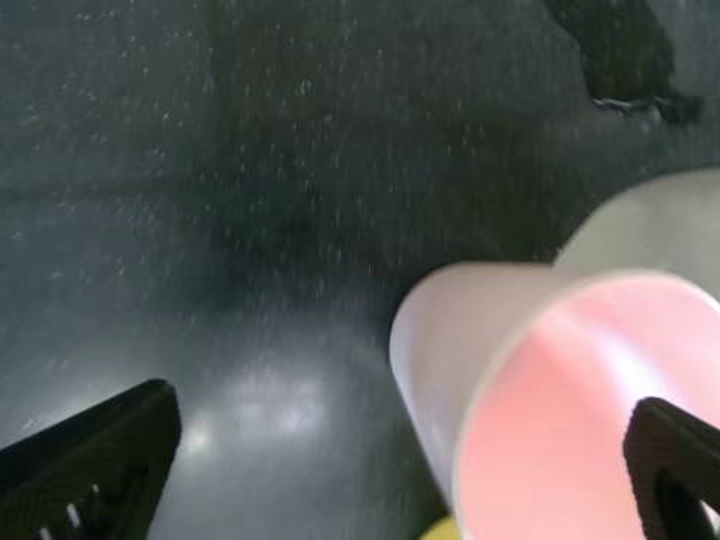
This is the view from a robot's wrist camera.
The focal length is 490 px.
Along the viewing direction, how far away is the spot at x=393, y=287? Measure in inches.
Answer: roughly 6.9 inches
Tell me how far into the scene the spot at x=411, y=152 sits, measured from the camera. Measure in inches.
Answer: roughly 6.8 inches
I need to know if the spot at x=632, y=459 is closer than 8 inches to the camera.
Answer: yes
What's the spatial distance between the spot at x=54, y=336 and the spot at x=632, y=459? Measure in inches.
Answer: roughly 6.2 inches
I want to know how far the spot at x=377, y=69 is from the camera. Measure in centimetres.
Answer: roughly 16.4 centimetres
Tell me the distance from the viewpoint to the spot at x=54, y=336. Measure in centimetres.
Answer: roughly 15.0 centimetres
